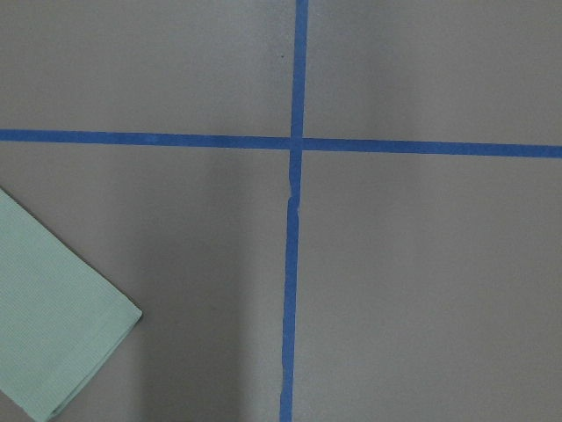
Question: How far does the surface at (211, 340) sit from the surface at (146, 64)?
Answer: 23.6 cm

Question: Not the pixel distance, the real one: how far is the surface at (43, 367) from the surface at (190, 305)?
Answer: 13.4 cm

Question: From this vantage point, how far off is the surface at (421, 260)?
Answer: 33.1 cm

